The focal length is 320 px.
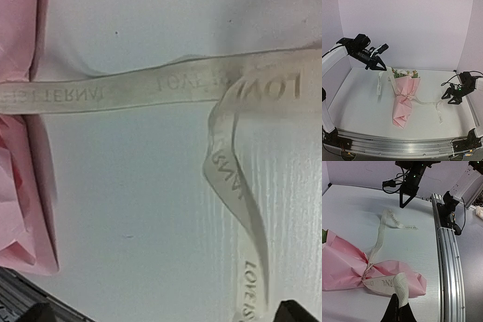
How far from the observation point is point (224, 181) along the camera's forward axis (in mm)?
196

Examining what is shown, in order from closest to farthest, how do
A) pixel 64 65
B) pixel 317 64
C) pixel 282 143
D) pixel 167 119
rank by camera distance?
1. pixel 317 64
2. pixel 282 143
3. pixel 167 119
4. pixel 64 65

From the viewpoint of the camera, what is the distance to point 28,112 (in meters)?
0.260

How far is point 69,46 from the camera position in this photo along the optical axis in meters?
0.244

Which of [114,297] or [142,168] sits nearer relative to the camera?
[142,168]

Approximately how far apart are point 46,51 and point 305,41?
0.707 ft

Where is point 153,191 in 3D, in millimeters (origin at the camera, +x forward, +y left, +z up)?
(235, 6, -22)

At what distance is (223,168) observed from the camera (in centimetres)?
19.4

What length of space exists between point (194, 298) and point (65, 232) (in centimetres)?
16.0

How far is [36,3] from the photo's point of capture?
0.798 feet

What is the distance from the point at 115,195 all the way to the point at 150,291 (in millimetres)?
96

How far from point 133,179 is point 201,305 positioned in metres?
0.118

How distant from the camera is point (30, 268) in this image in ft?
1.116

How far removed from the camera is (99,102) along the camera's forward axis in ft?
0.785

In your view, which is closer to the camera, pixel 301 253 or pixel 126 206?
pixel 301 253

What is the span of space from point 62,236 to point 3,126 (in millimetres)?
137

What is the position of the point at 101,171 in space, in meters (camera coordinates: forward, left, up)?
(0.263, 0.049, -0.009)

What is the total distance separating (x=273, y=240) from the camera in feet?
0.613

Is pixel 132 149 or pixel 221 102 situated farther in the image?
pixel 132 149

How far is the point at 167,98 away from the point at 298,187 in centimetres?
9.7

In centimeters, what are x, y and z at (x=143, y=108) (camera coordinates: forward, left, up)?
(21.7, 1.2, 3.6)

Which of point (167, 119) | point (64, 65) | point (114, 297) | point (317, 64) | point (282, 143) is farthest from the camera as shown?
point (114, 297)

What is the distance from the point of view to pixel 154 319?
11.33 inches
